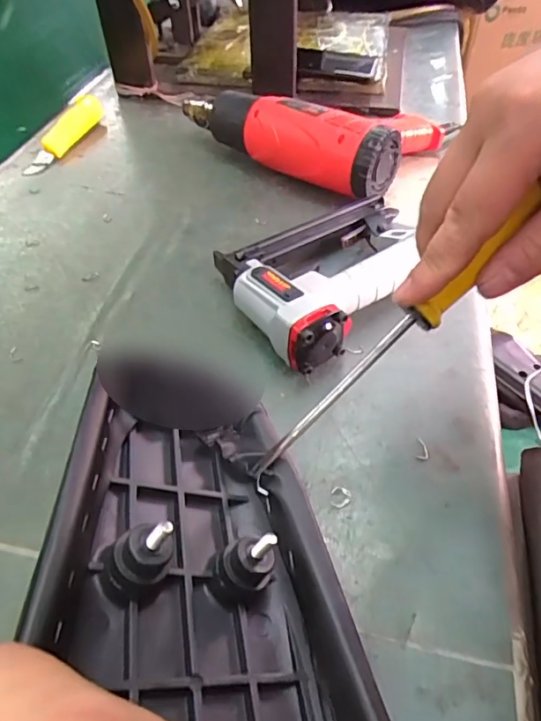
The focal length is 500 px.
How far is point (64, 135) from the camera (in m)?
0.599
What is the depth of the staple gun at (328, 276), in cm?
40.5
